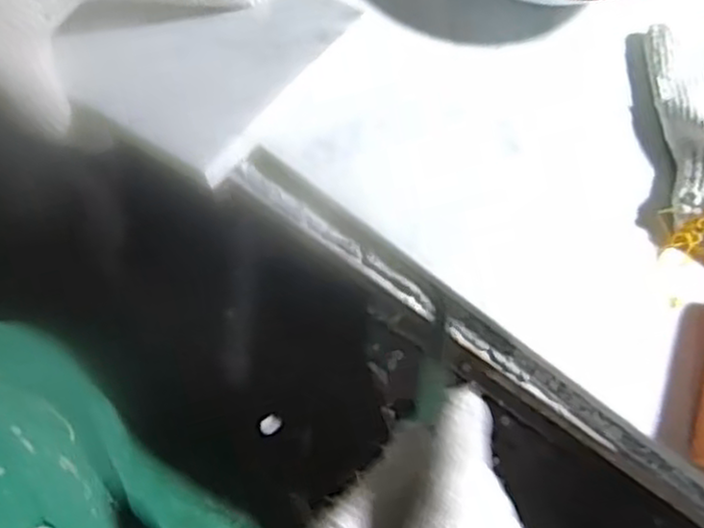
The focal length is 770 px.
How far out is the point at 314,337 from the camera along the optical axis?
1.179 metres

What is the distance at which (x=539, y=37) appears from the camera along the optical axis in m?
0.472

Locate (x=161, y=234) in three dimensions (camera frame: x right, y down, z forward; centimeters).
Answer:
(-28.1, -4.3, 111.0)

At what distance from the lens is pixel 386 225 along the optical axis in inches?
16.59

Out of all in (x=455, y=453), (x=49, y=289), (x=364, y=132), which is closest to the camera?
(x=455, y=453)

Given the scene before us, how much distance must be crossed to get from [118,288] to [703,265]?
0.883 meters

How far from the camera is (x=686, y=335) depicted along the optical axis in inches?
16.32

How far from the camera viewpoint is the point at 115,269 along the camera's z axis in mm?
1117

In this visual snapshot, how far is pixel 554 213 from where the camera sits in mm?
439

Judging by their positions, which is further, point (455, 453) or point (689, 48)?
point (689, 48)

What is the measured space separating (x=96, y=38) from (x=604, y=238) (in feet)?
0.929

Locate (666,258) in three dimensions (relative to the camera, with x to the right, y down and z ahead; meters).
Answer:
(0.168, -0.002, 0.431)

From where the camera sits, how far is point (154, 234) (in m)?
1.108

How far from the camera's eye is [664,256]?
43.1cm

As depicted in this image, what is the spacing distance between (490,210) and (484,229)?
1.2 centimetres

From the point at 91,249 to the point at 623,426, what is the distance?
2.866 ft

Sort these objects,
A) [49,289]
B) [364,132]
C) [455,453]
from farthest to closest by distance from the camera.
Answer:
[49,289] > [364,132] > [455,453]

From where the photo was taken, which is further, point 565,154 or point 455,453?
point 565,154

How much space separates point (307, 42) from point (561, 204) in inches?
7.52

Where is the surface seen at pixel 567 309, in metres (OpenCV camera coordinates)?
(0.114, 0.025, 0.420)

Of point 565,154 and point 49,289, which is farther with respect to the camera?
point 49,289

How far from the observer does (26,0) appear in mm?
309

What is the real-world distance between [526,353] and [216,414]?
856 millimetres
